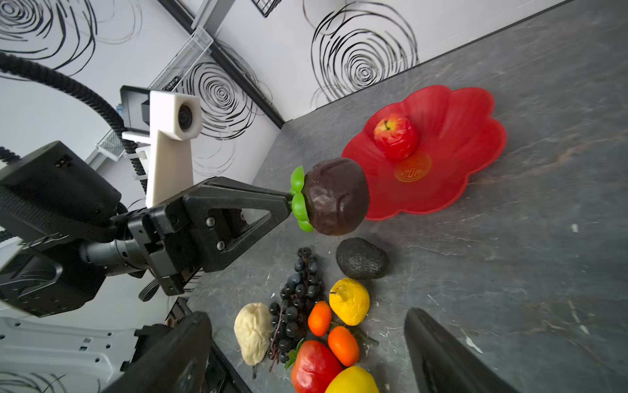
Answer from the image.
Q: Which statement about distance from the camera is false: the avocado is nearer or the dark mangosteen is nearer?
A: The avocado is nearer.
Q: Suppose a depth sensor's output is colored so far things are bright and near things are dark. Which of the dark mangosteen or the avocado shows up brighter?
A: The avocado.
